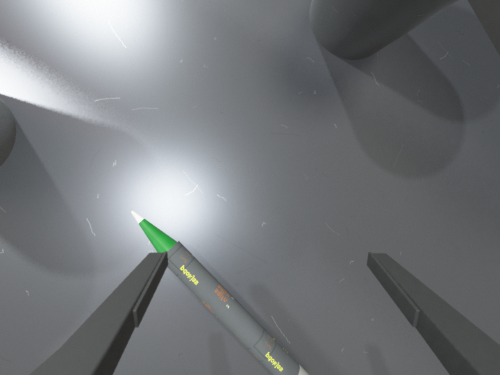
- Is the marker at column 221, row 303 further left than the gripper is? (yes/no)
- yes
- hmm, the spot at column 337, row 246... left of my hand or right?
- Easy: right.
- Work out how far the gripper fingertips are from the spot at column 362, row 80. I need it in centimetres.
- That's about 15.2 cm.
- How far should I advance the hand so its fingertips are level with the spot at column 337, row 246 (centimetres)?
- Looks like 6.2 cm.
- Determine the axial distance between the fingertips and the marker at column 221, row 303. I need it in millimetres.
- 28 mm in the pointing direction.
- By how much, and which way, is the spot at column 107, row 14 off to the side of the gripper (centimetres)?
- Just about 9.6 cm left.
